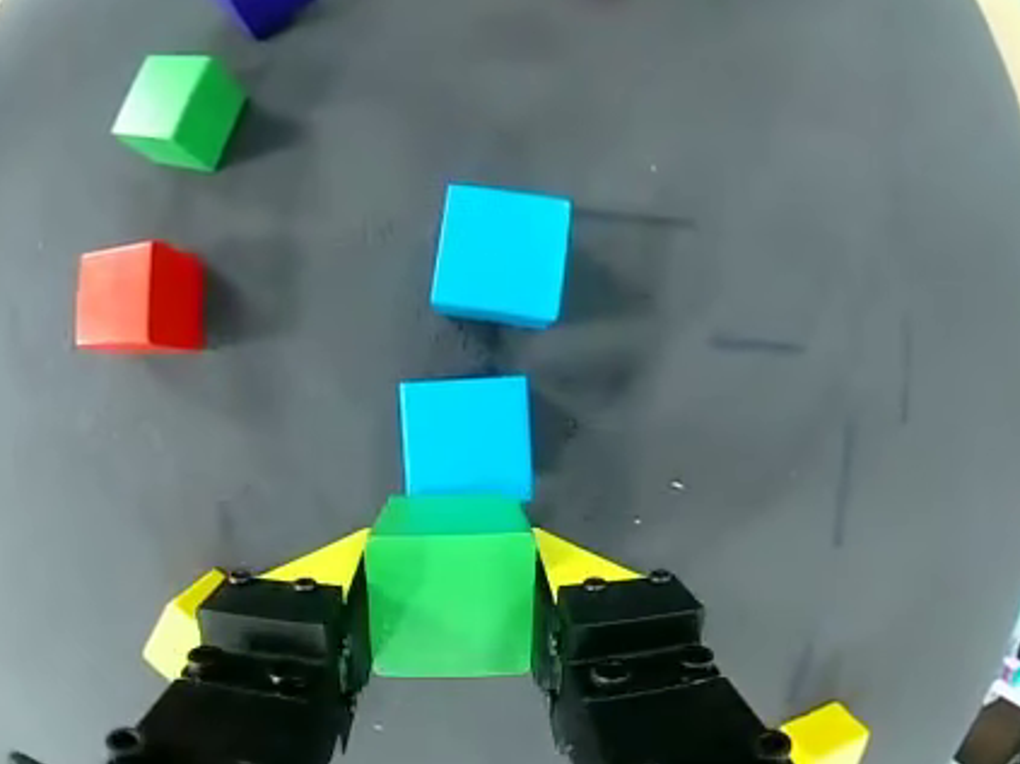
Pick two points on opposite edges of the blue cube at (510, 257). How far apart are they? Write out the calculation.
Physical size ≈ 3.0 cm
Edges: (437, 247), (566, 265)
Size in the image = √((566 − 437)² + (265 − 247)²) = 130 px
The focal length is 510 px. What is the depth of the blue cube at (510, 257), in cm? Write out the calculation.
Distance = focal length × physical size / size in the image = 510 × 3.0 / 130 = 11.8 cm
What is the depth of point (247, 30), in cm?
14.5
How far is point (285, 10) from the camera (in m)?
0.148
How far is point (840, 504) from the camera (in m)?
0.141
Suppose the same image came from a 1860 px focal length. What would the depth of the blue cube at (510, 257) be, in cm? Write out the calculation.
Distance = focal length × physical size / size in the image = 1860 × 3.0 / 130 = 42.9 cm
